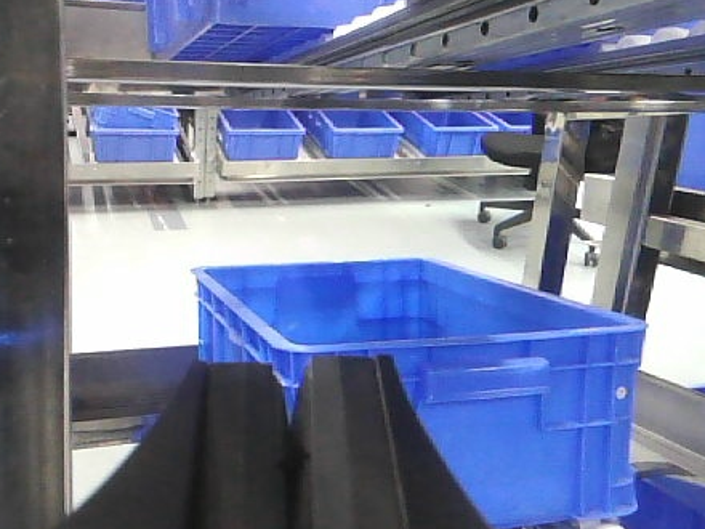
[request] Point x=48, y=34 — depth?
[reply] 18.7 centimeters
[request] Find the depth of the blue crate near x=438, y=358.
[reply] 61.3 centimeters
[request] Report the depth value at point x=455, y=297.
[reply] 96.9 centimeters
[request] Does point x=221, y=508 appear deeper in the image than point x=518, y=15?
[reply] No
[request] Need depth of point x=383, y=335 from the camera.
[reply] 101.9 centimeters
